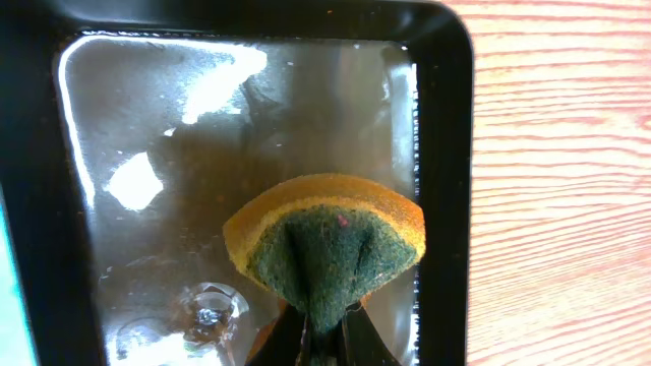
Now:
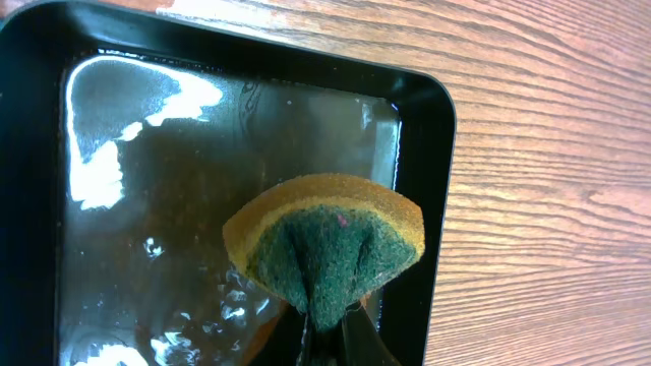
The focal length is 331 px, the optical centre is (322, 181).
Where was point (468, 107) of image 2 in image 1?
[489, 39]
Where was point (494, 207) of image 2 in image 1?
[533, 147]
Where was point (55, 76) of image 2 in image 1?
[45, 67]
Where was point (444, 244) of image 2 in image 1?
[478, 194]
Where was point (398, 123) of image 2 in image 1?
[411, 67]
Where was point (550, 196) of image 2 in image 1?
[598, 127]
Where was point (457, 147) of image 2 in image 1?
[481, 87]
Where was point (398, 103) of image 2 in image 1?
[407, 43]
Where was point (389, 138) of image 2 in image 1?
[404, 87]
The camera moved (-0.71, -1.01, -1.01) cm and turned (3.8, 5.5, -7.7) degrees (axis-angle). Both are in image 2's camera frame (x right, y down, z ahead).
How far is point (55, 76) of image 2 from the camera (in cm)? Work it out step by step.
In image 1: (45, 67)
Lens distortion: small
With the camera's turn undone = (45, 67) rotated by (-3.8, -5.5, 7.7) degrees = (13, 42)
Disparity in x = 13 - 55 = -42 px
Pixels from centre = 13 - 322 = -309 px
Depth = (focal length * move right - pixels from centre * move ahead) / disparity = (331 * (-0.71) - (-309) * (-1.01)) / (-42) = (-235.01 - 312.09) / (-42) = -547.1 / (-42) = 13.0 cm
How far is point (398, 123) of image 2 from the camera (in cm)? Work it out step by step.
In image 1: (411, 67)
Lens distortion: small
With the camera's turn undone = (411, 67) rotated by (-3.8, -5.5, 7.7) degrees = (389, 103)
Disparity in y = 103 - 123 = -20 px
Pixels from centre = 103 - 181 = -78 px
Depth = (focal length * move down - pixels from centre * move ahead) / disparity = (331 * (-1.01) - (-78) * (-1.01)) / (-20) = (-334.31 - 78.78) / (-20) = -413.09 / (-20) = 20.7 cm
